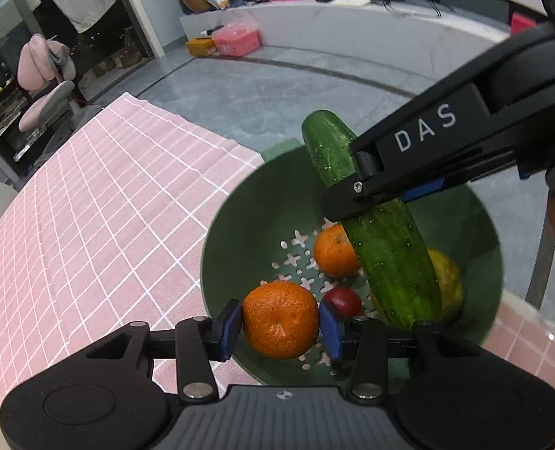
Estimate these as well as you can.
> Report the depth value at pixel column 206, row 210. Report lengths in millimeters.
Approximately 315 millimeters.
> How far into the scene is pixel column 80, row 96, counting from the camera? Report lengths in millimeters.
Approximately 1571 millimeters.
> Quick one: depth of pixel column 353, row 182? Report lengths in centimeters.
Approximately 11.8 centimeters.
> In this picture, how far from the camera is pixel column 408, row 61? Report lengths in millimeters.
Approximately 1120 millimeters.
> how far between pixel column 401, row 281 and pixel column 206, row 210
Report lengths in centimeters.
Approximately 23.9 centimeters.
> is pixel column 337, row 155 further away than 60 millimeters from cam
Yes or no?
Yes.
